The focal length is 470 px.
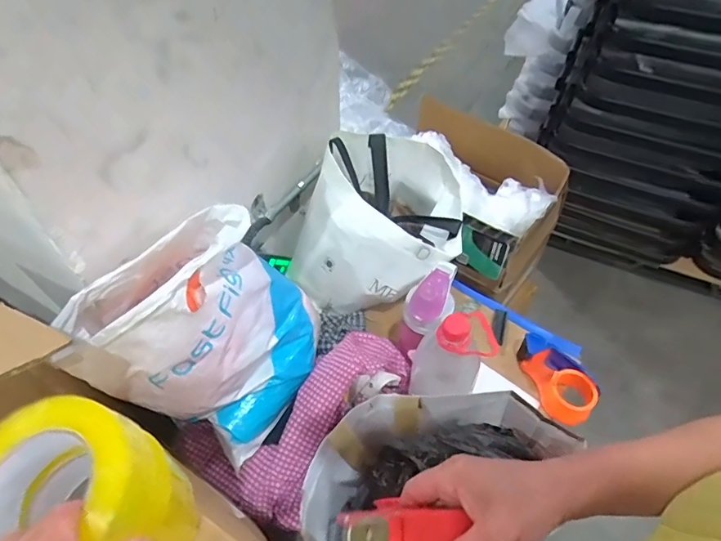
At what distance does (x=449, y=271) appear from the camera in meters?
0.641

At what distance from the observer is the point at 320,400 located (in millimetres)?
678

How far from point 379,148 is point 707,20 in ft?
3.095

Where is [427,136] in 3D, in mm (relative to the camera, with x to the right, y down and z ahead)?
(166, -331, 1163)

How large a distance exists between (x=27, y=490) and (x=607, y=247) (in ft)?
6.086

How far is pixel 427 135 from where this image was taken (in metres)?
1.163

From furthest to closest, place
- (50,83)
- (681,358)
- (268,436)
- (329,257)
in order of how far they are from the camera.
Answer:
(681,358) → (329,257) → (268,436) → (50,83)

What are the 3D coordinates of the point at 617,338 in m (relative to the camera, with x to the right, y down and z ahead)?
(0.875, 0.232, 1.609)

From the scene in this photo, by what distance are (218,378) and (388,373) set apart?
0.230m

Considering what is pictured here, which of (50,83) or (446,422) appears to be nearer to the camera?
(50,83)

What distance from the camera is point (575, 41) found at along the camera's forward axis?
1403 millimetres

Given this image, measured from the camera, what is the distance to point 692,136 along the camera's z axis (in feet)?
4.407

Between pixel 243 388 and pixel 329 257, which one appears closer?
pixel 243 388

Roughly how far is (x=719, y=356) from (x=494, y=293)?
1100 millimetres

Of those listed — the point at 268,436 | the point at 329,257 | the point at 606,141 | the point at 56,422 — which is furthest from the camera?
the point at 606,141

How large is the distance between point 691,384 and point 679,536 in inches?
64.84

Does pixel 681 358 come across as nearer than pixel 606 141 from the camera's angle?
No

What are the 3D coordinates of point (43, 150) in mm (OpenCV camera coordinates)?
(-318, -120, 475)

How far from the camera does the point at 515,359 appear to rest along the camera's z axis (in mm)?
868

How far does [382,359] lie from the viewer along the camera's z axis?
27.49 inches

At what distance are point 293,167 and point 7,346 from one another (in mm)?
601

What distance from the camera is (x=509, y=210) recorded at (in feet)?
3.084

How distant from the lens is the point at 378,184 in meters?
0.907
